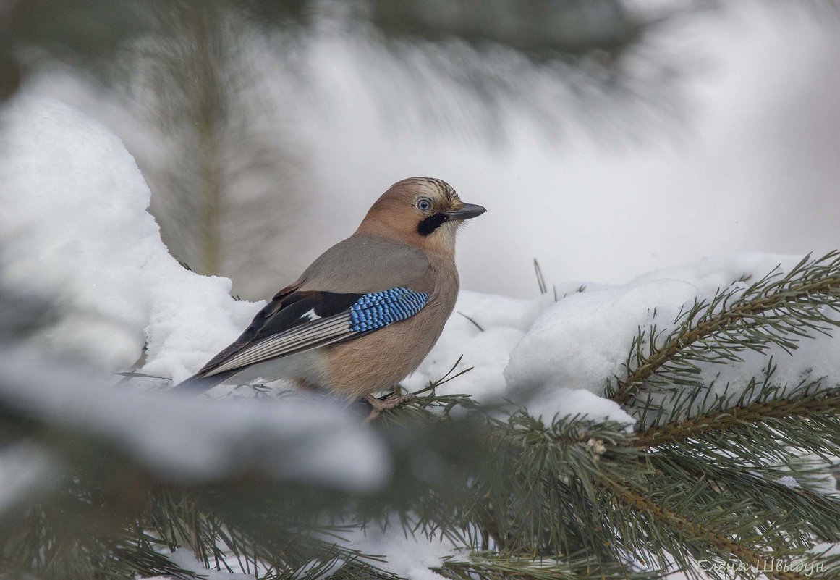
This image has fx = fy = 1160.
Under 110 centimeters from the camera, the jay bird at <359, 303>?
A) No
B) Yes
B) Yes

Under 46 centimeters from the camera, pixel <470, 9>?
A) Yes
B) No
B) No

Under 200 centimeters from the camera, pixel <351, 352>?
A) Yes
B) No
A) Yes

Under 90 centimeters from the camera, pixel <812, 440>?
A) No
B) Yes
B) Yes

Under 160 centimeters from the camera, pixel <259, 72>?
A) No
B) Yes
B) Yes

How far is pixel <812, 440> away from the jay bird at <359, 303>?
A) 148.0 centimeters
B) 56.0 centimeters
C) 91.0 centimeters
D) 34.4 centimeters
D) 34.4 centimeters

